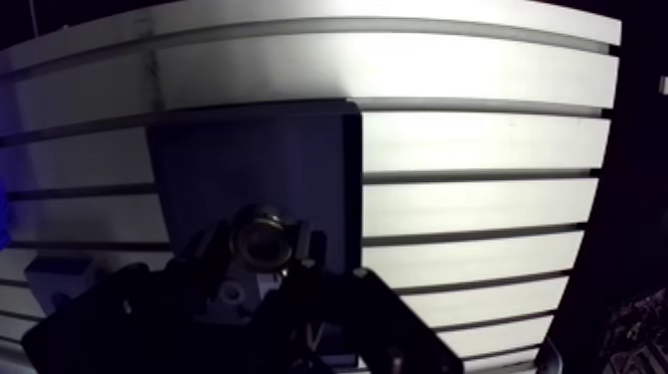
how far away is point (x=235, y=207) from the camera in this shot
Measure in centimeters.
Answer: Around 25.2 centimeters.
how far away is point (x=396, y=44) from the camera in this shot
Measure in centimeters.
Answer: Around 21.2 centimeters.
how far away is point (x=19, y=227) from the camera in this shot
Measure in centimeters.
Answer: Around 26.3 centimeters.
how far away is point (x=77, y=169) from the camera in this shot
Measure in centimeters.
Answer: Around 24.1 centimeters.
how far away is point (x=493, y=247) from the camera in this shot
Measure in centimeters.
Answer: Around 28.0 centimeters.
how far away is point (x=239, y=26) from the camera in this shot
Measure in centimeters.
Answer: Around 21.0 centimeters.
